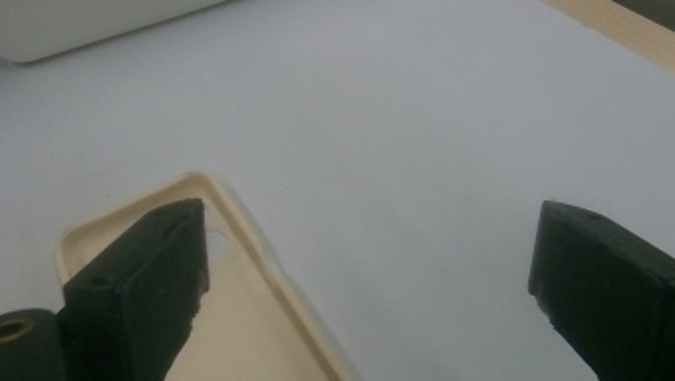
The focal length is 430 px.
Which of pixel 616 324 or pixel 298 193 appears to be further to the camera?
pixel 298 193

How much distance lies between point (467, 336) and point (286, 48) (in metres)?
0.222

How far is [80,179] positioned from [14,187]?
0.033m

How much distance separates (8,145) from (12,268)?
8.5cm

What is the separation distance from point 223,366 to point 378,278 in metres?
0.077

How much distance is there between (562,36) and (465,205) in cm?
18.8

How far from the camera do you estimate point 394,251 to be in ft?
0.693

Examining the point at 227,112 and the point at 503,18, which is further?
the point at 503,18

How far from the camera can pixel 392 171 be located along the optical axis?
24.1 cm

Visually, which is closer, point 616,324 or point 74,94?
point 616,324

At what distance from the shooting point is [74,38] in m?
0.284

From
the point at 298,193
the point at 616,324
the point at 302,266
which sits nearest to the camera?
the point at 616,324

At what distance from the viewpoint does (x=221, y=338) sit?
18.1cm

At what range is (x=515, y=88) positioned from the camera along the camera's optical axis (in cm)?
28.8

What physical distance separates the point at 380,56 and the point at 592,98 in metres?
0.143

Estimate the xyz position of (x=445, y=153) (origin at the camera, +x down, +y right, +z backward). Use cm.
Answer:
(-2.1, 6.2, -25.0)

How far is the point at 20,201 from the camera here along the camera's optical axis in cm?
22.0

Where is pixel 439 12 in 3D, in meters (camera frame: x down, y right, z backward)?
(-0.140, 0.080, -0.340)

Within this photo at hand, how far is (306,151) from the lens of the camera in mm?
247

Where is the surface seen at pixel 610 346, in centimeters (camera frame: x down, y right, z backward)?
(2.7, 4.7, -7.5)

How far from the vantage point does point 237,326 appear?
0.603 ft

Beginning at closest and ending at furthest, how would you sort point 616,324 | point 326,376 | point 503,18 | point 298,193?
point 616,324 → point 326,376 → point 298,193 → point 503,18

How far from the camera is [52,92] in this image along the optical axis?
26.9cm
